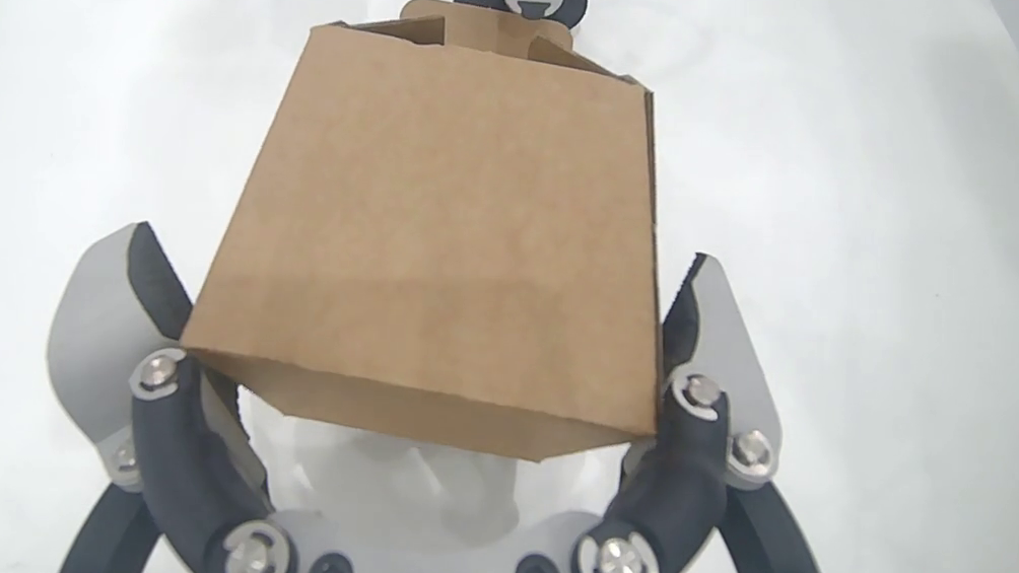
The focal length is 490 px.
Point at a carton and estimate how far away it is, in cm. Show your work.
Location: (439, 239)
Endpoints: (246, 184), (656, 265)
Span in the image = sqrt((656 - 246)^2 + (265 - 184)^2) = 418 px
Physical span: about 8.5 cm
Depth = focal length * physical span / span in the image = 490 * 8.5 / 418 = 10.0 cm
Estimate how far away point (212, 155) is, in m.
0.19
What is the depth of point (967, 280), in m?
0.19
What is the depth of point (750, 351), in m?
0.09
